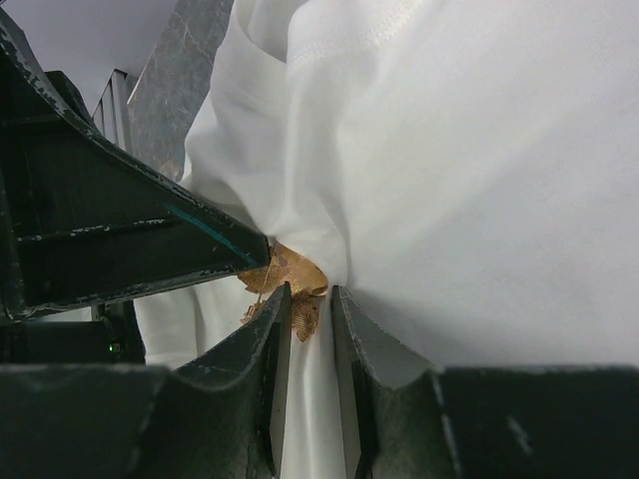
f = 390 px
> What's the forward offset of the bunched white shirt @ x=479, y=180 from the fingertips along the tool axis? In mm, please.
12
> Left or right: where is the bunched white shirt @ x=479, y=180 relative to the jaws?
right
